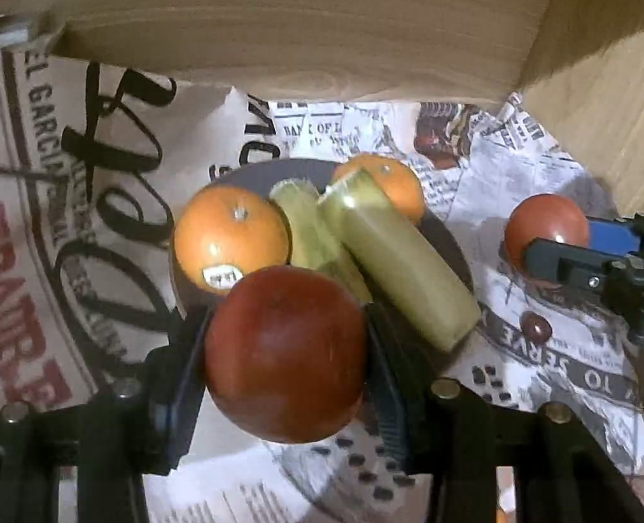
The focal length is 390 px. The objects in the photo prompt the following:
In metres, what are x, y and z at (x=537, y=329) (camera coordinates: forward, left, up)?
(0.249, -0.155, -0.052)

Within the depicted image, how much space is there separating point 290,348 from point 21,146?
0.585 feet

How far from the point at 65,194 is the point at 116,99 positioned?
0.208 ft

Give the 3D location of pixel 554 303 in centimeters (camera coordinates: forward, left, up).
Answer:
(28.7, -19.6, -4.0)

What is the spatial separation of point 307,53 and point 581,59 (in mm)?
318

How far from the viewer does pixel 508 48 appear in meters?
0.380

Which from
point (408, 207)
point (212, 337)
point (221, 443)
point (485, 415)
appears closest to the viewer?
point (485, 415)

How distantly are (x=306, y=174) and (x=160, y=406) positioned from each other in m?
0.242

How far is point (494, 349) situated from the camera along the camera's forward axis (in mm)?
246

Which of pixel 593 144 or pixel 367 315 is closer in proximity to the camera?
pixel 367 315

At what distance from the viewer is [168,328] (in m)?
0.205

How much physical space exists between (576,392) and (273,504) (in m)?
0.214

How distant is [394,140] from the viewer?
396 millimetres

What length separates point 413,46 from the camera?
33.9cm

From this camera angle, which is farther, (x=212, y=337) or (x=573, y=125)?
(x=573, y=125)

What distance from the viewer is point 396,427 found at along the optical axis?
3.00 inches

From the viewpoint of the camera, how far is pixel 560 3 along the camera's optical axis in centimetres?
32.5

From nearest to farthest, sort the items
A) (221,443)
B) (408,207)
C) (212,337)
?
1. (212,337)
2. (221,443)
3. (408,207)

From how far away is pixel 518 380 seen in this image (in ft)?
0.764

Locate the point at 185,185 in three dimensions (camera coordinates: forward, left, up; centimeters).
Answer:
(27.0, 10.0, 5.5)

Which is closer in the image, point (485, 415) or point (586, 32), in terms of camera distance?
point (485, 415)

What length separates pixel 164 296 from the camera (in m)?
0.215

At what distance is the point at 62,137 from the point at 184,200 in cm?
11.0
